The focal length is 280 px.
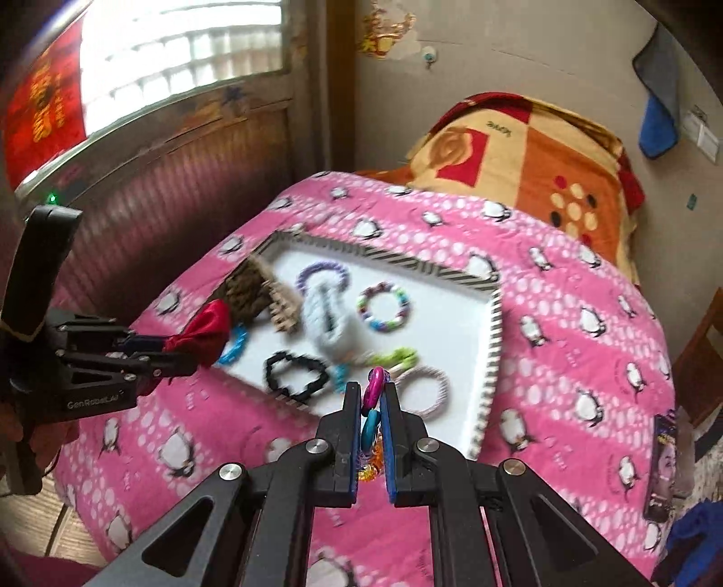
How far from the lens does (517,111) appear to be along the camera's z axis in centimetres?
42.3

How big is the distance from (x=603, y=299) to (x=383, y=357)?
0.378 m

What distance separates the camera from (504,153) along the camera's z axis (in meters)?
0.442

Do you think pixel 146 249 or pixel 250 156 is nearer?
pixel 146 249

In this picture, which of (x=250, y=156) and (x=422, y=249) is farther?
(x=250, y=156)

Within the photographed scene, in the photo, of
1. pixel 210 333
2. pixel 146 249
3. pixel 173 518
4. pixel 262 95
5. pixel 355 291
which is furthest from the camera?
pixel 262 95

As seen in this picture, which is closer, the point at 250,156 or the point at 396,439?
the point at 396,439

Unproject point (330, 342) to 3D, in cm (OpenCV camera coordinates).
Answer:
(-3.1, 2.1, 26.4)

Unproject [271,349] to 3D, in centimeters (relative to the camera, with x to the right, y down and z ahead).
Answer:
(-10.4, 3.2, 30.1)

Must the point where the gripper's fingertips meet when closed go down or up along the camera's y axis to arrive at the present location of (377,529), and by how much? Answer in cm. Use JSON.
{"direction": "down", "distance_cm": 14.1}

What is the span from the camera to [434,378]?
280mm

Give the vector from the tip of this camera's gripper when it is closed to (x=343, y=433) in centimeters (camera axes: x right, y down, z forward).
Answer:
(-0.7, -0.1, -4.7)

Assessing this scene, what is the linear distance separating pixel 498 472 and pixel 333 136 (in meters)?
0.859

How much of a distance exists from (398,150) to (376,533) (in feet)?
2.881

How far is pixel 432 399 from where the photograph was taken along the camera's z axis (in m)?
0.265

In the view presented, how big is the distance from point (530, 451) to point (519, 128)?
613mm

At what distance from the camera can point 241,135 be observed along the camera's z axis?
18.52 inches

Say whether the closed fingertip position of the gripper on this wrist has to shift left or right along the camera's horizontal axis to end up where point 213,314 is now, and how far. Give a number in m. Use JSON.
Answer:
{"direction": "left", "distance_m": 0.116}

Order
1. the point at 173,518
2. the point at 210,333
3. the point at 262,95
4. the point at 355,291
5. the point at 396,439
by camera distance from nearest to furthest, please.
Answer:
the point at 173,518, the point at 396,439, the point at 210,333, the point at 355,291, the point at 262,95

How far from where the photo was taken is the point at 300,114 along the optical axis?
569mm

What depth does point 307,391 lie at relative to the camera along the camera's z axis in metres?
0.257

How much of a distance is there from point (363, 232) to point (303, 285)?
0.482 feet

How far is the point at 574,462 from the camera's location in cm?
20.9

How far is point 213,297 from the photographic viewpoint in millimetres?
308

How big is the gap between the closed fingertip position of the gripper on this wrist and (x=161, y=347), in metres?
0.161

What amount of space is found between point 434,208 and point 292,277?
0.920 ft

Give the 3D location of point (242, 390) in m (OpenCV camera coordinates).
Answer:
(-0.128, 0.074, 0.269)
